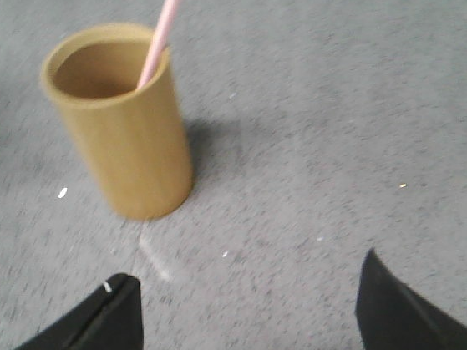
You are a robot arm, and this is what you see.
Question: Width of the bamboo cylinder seen at x=128, y=138 please. Report lengths in centimeters. Just the number.
Answer: 7.6

Question: Quick question, how long is the bamboo cylinder seen at x=128, y=138 in centimeters? Just the number.
Answer: 14.9

Question: What's the depth to the bamboo cylinder seen at x=128, y=138 in centimeters? Just the number.
Answer: 26.9

Question: What depth does the camera see the chopstick seen at x=159, y=43 at in centimeters? Just the number.
Answer: 26.3

